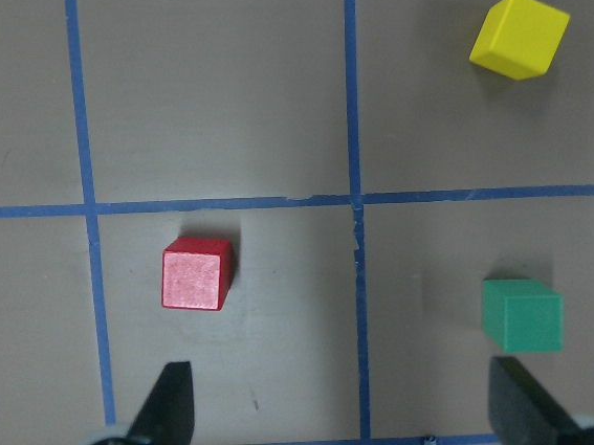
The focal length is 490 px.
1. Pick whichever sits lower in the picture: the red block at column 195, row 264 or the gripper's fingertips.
The gripper's fingertips
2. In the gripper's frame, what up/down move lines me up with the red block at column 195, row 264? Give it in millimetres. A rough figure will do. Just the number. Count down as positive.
25
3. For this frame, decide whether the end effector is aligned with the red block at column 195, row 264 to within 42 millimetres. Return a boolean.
False
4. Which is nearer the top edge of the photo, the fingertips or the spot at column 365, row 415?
The fingertips
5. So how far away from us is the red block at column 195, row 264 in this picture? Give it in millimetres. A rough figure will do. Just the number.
393
